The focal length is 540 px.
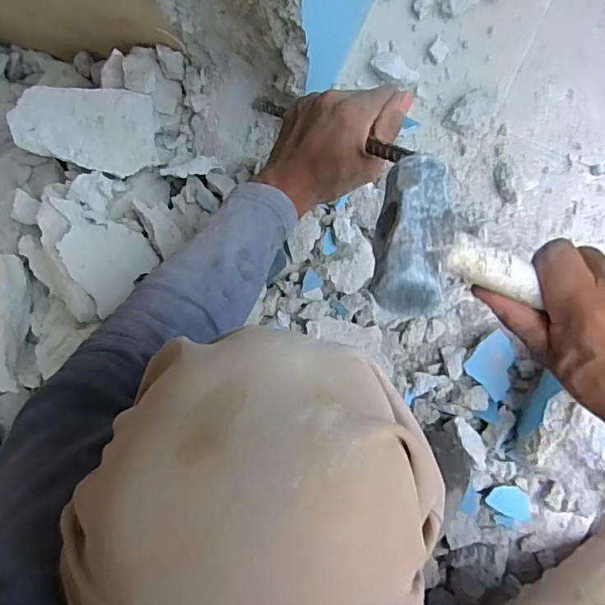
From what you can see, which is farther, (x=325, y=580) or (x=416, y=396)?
(x=416, y=396)

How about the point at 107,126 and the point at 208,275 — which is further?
the point at 107,126

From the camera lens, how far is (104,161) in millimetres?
578

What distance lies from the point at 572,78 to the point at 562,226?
6.91 inches

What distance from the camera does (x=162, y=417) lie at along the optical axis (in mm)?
184

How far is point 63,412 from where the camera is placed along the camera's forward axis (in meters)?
0.307

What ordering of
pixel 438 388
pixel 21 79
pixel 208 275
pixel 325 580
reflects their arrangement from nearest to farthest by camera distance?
1. pixel 325 580
2. pixel 208 275
3. pixel 438 388
4. pixel 21 79

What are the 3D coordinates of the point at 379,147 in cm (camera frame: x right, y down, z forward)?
(5.9, -12.2, 43.0)

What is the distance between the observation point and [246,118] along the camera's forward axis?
0.625 meters

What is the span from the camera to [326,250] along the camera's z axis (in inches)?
24.46

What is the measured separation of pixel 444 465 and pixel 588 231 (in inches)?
12.80

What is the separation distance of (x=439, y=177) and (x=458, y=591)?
0.529 meters

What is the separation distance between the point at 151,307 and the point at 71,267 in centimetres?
20.3

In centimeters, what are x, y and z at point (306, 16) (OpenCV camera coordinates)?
(0.4, -46.2, 87.8)

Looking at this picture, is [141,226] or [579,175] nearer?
[141,226]

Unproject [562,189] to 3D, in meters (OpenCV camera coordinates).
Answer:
(0.305, -0.134, 0.672)

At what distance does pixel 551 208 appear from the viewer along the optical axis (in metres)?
0.672

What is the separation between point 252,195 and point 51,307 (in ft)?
1.067

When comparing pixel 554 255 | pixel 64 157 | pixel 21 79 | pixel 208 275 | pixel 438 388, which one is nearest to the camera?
pixel 554 255

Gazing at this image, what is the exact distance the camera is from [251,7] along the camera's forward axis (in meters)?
0.451

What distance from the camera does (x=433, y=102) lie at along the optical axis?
67.6 cm

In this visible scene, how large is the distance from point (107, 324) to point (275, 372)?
23.3 cm

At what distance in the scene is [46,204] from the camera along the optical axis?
576 millimetres
